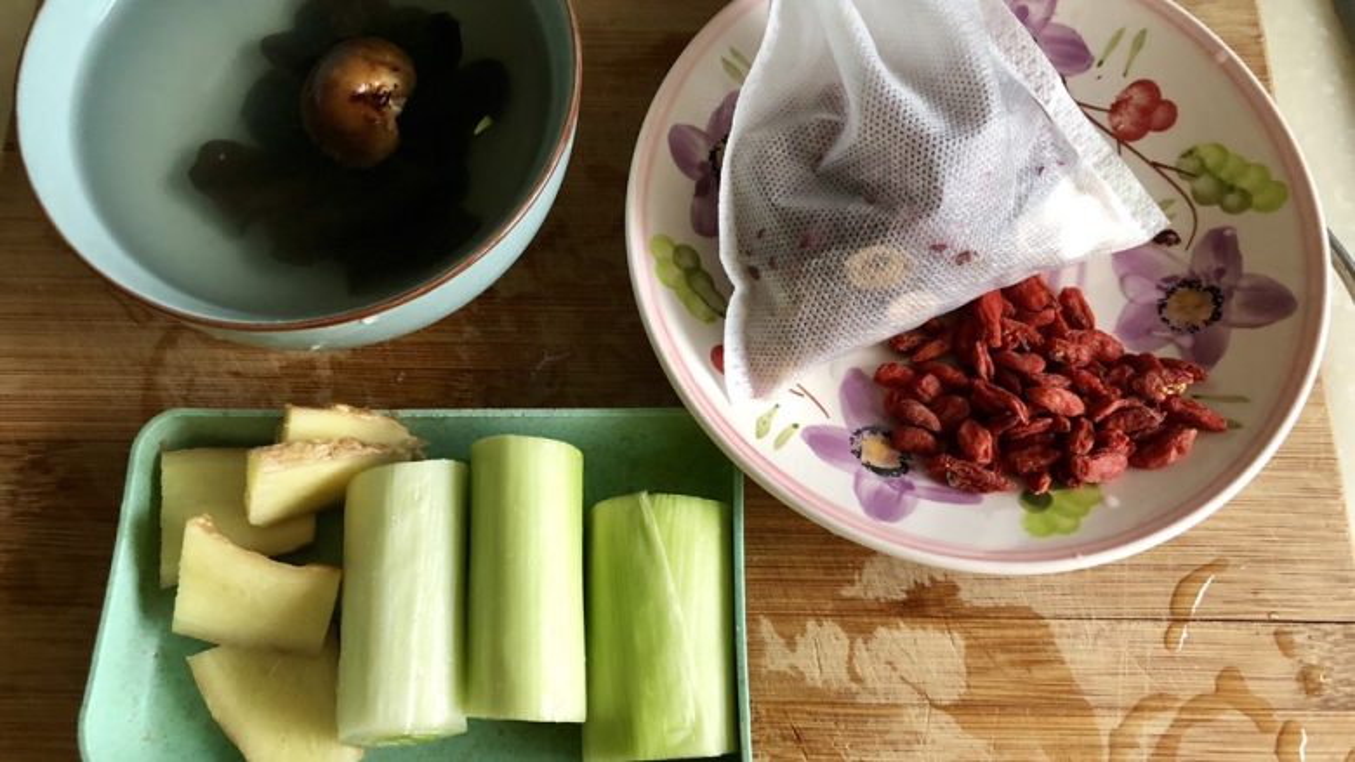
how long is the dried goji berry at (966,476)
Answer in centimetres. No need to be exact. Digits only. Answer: 2
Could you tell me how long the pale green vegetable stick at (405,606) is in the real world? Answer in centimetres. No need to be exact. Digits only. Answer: 6
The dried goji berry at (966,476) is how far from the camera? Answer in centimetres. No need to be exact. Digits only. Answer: 36
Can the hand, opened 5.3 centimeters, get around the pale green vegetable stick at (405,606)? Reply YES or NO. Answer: YES
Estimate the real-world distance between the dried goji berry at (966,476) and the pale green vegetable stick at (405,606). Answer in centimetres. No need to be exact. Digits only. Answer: 13
